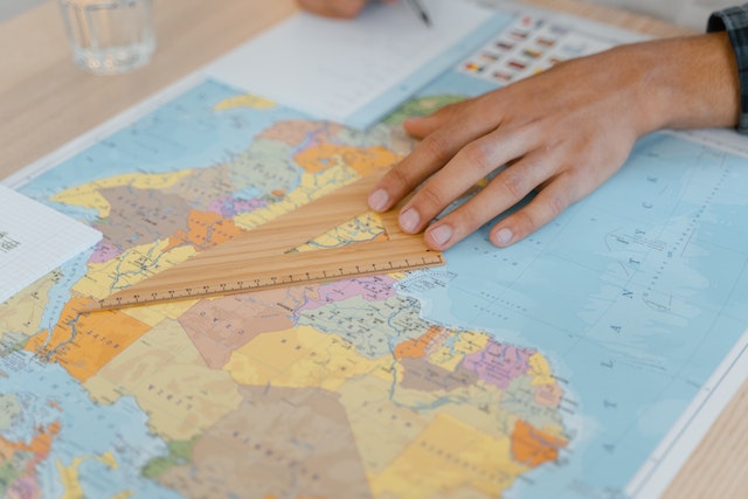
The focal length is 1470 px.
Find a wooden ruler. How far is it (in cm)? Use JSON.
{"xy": [286, 267], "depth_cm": 82.0}
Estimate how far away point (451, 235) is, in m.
0.83
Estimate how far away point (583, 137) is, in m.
0.88
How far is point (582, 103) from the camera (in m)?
0.90
